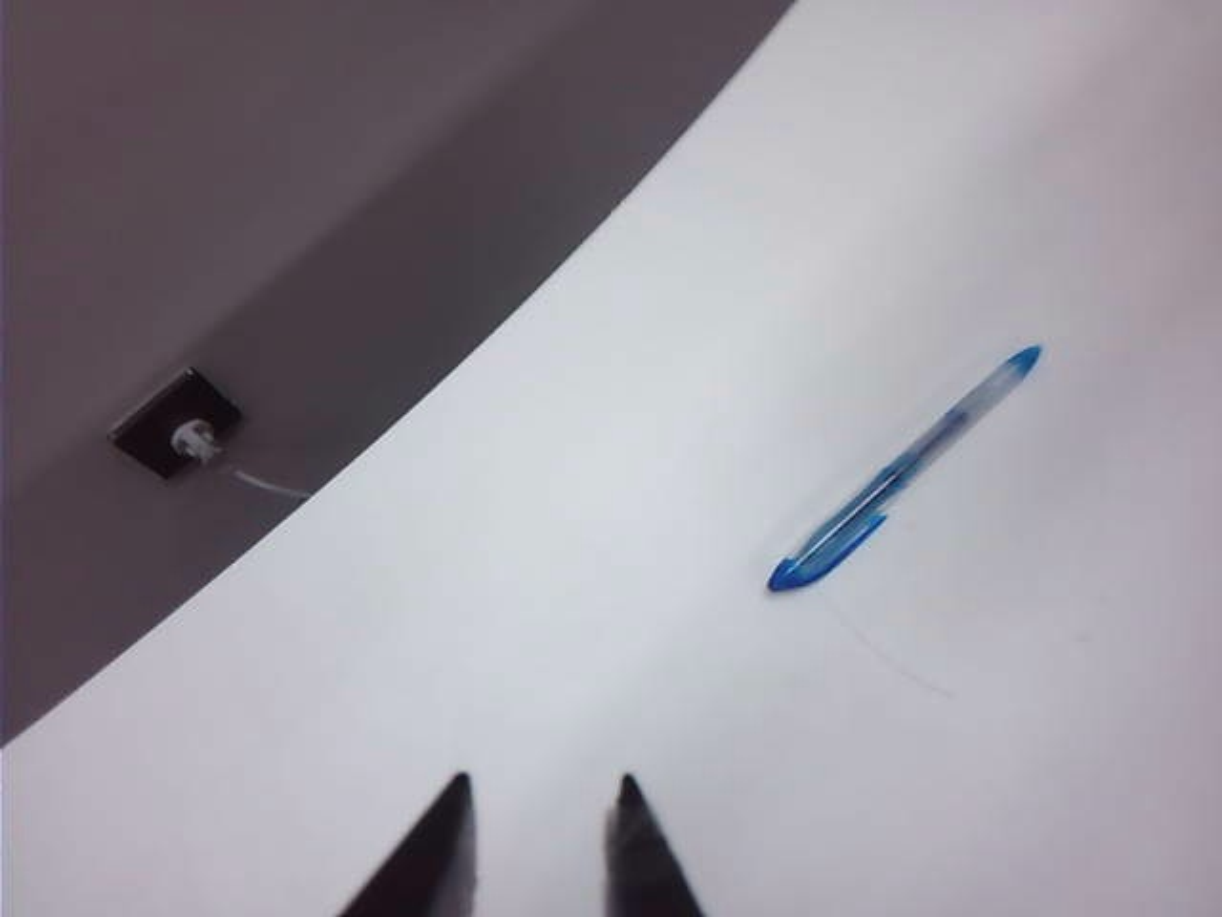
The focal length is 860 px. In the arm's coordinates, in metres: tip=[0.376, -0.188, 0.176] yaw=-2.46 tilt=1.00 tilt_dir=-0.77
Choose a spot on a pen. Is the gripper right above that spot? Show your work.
Pen: pixel (860, 516)
Where the gripper would land: (705, 885)
Error right in the picture ≈ 0.063 m
Error up in the picture ≈ 0.130 m
Picture right, in the arm's axes = (cos(yaw), sin(yaw)) = (cos(-2.46), sin(-2.46)) = (-0.777, -0.630)
Picture up, in the arm's axes = (-sin(yaw), cos(yaw)) = (0.630, -0.777)
Move = error right * picture right + error up * picture up = 0.063 * (-0.777, -0.630) + 0.130 * (0.630, -0.777) = (0.033, -0.141) m
Goal = tip + move = (0.376, -0.188) + (0.033, -0.141) = (0.409, -0.329) m
Distance to move = sqrt(0.033^2 + (-0.141)^2) = 0.145 m
Lined up (within 0.02 m)? 0.145 >= 0.02, so no
